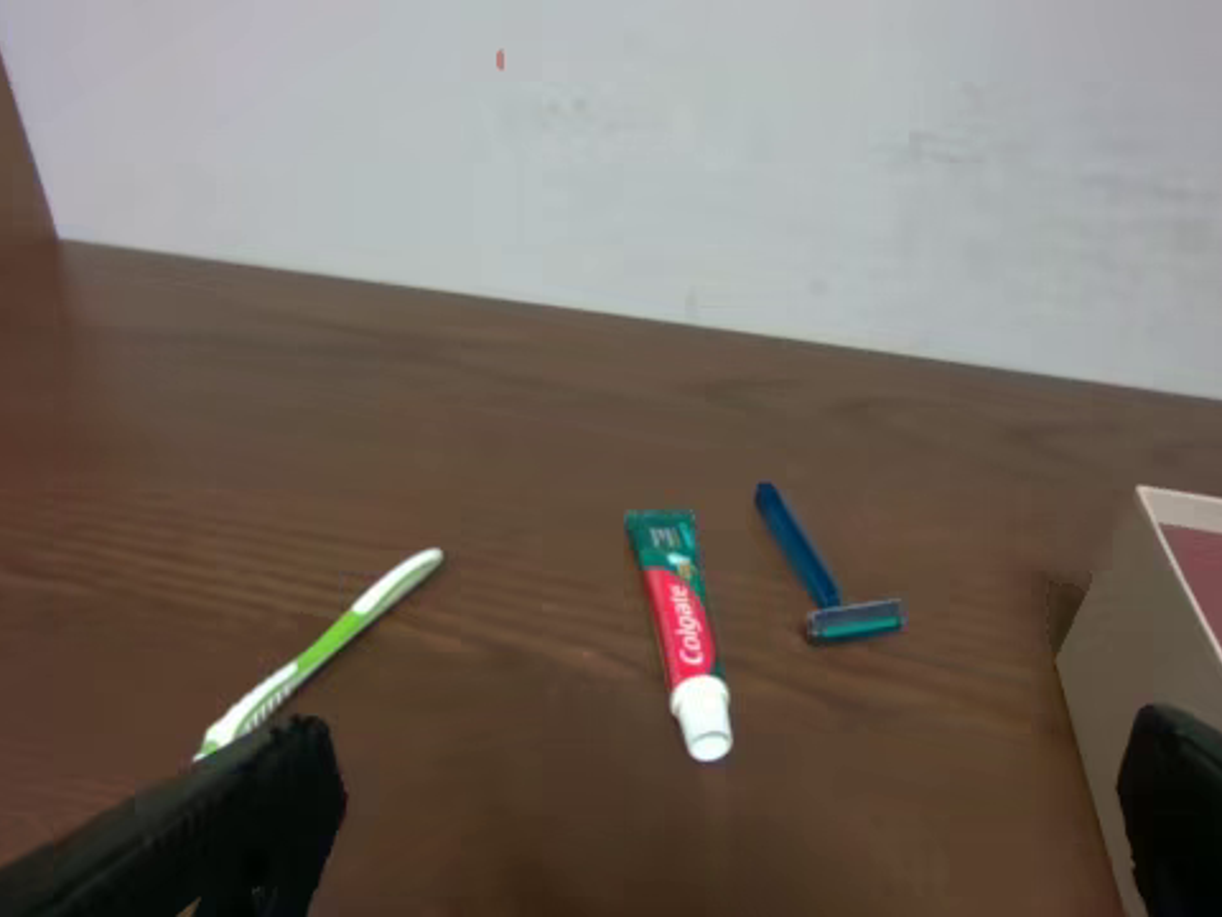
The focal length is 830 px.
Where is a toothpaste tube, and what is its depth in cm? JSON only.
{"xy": [658, 526], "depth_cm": 39.2}
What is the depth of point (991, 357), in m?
0.61
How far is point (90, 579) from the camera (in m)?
0.34
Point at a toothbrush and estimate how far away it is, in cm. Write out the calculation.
Location: (260, 701)
Opposite edges: (197, 757), (436, 550)
Span in pixels = √((436 − 197)² + (757 − 550)²) = 316 px
True span ≈ 11.7 cm
Distance from the camera = focal length × true span / span in pixels = 830 × 11.7 / 316 = 30.7 cm
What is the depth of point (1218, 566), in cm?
31.6
